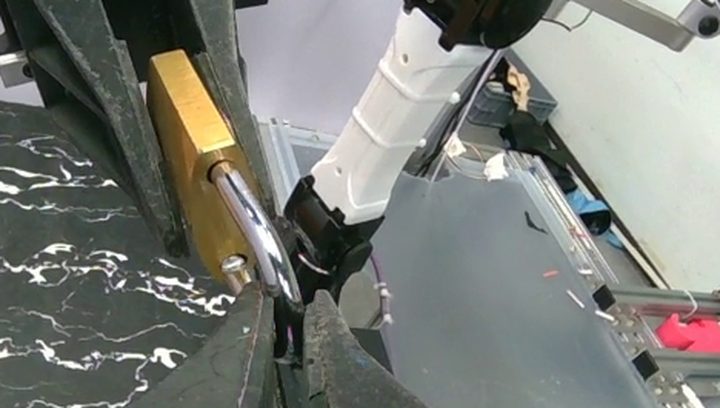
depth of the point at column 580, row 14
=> 3.0m
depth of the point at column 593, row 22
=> 3.0m
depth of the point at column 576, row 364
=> 0.8m
